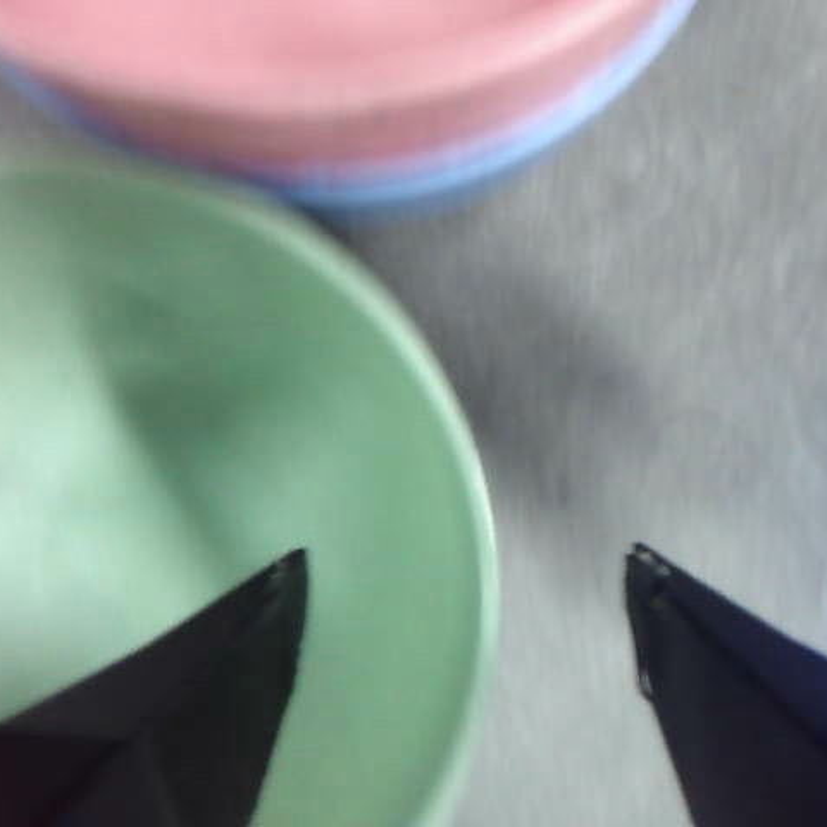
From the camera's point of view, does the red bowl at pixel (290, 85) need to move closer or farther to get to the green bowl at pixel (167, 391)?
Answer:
farther
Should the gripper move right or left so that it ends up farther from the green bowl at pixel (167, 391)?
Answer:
right
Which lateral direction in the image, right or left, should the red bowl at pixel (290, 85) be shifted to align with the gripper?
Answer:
right
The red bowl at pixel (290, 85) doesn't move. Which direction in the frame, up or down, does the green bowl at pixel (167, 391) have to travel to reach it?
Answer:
up
